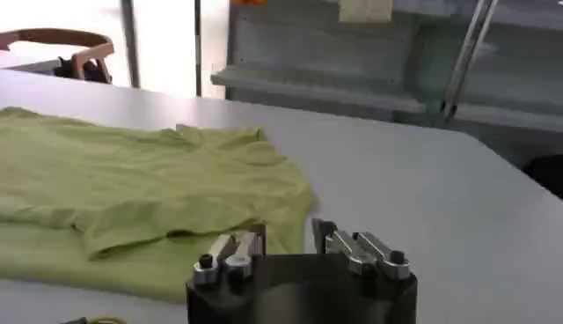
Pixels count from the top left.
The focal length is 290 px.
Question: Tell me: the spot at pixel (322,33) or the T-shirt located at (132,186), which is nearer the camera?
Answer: The T-shirt located at (132,186).

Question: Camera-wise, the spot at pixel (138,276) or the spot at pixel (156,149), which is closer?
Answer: The spot at pixel (138,276).

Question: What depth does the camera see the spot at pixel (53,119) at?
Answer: About 0.486 m.

